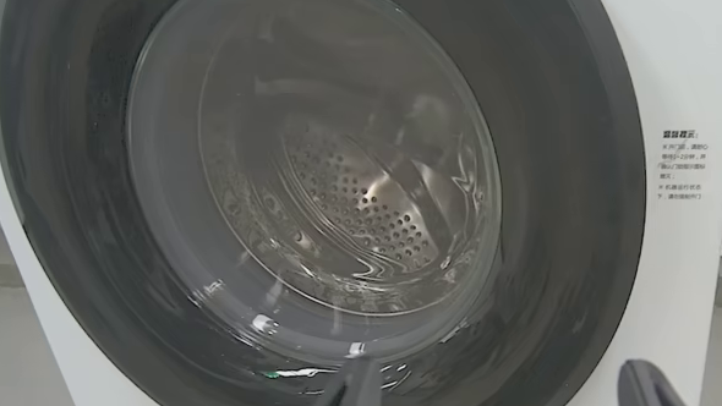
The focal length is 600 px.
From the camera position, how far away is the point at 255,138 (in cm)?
50.5

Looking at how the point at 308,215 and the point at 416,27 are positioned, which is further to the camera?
the point at 308,215

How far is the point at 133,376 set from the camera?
530 millimetres

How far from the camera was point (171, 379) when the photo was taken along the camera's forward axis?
0.52m

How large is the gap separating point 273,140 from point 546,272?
238 mm

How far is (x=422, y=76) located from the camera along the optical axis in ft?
1.37

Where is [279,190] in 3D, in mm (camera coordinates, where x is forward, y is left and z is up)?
(515, 63, 8)

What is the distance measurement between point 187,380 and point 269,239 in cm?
13.3

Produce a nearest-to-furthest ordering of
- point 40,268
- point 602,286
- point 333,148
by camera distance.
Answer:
point 602,286
point 333,148
point 40,268

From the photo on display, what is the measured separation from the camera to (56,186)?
49.8 centimetres

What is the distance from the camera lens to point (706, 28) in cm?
33.6

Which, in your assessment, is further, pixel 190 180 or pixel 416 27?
pixel 190 180

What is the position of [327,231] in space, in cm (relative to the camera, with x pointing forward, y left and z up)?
(51.3, 2.6, -2.5)

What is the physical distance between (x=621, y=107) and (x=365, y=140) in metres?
0.20

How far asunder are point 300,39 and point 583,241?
0.782 ft

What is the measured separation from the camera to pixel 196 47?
1.548 ft

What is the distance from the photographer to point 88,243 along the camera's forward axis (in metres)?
0.51

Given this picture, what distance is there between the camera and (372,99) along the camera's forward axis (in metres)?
0.45

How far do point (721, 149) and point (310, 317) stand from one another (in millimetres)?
342

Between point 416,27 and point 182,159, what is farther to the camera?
point 182,159

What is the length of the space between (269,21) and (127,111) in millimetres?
127

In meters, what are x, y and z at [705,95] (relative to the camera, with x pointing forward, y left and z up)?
(0.346, -0.206, 0.066)

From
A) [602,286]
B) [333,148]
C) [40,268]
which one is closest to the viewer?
[602,286]
